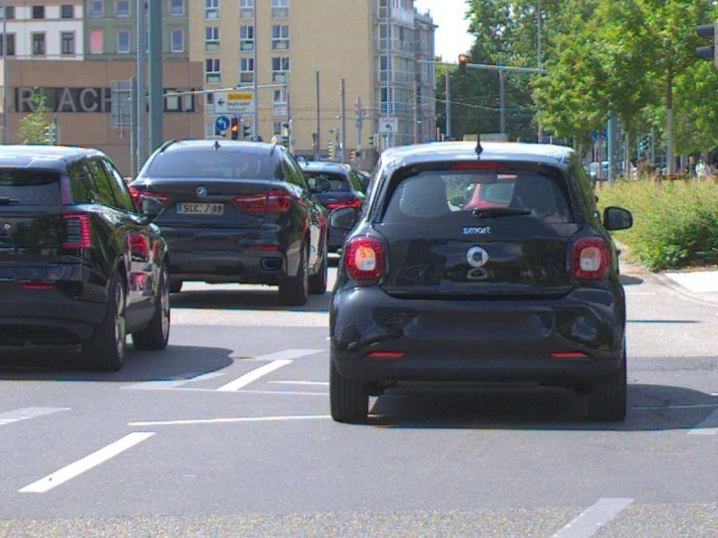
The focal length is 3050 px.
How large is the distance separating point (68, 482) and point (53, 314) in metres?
6.20

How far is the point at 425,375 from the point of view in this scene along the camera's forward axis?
16167 millimetres

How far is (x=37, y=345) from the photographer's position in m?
20.1

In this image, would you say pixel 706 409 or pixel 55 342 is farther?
pixel 55 342

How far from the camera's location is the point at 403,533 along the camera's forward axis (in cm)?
1171

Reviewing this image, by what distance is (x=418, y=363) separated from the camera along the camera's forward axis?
52.7 feet

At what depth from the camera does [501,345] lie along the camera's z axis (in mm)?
16108

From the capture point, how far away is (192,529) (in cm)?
1198

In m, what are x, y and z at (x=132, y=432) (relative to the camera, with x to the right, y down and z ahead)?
(-1.20, 0.86, 16.14)

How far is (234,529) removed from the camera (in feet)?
39.2

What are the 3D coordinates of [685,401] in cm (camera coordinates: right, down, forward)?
(195, 79, 1818)

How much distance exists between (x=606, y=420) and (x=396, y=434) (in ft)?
4.41

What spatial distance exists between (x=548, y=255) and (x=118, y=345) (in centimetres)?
483

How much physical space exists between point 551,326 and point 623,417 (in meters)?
0.84

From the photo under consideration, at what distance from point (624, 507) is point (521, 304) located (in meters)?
3.25

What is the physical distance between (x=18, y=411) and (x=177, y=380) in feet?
8.06

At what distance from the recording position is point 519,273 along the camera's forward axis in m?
16.1

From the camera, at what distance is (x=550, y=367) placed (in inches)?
633

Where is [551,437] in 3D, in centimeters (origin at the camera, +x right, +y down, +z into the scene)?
(99, 87, 1574)
